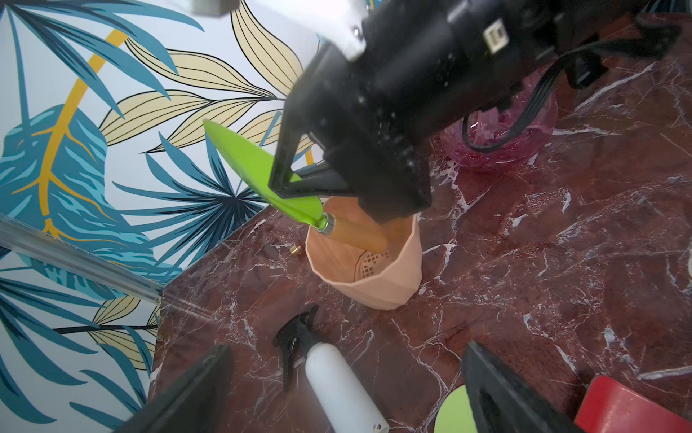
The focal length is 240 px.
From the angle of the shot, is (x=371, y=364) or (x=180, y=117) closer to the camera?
(x=371, y=364)

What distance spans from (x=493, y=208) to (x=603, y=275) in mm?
133

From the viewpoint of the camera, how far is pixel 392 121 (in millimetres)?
100

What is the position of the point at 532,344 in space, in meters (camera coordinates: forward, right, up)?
(0.254, 0.196, -0.127)

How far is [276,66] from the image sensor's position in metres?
0.498

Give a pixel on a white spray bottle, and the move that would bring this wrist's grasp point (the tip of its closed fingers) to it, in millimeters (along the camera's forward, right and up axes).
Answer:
(336, 379), offset (181, -10, -125)

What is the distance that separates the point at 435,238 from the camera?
36.7 cm

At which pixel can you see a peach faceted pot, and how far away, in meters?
(375, 284), 0.243 meters

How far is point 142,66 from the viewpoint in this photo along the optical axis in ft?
1.362

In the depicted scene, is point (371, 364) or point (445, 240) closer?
point (371, 364)

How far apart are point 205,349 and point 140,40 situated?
50.6 centimetres

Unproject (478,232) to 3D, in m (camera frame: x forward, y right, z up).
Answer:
(0.345, 0.189, -0.022)

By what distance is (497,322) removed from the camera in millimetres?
278

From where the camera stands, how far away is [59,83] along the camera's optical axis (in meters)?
0.386

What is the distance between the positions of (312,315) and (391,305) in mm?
135

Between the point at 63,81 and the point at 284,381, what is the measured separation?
556 mm

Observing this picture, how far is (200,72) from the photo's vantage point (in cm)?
45.2

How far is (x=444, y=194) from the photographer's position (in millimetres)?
405

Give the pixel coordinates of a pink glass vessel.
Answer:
(496, 159)

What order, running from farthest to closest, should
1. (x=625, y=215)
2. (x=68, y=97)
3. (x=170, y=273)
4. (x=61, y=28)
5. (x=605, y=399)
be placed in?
(x=170, y=273), (x=68, y=97), (x=61, y=28), (x=625, y=215), (x=605, y=399)
